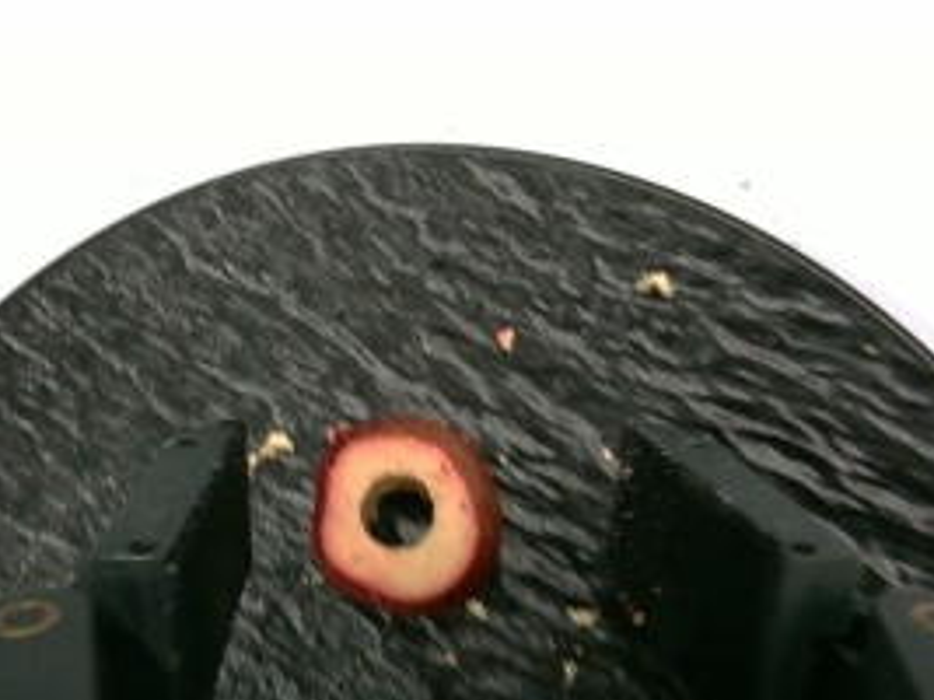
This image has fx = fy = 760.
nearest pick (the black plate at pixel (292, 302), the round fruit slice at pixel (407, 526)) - The round fruit slice.
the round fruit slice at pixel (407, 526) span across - 2.7 cm.
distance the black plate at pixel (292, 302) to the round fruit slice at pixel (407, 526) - 4.6 cm.
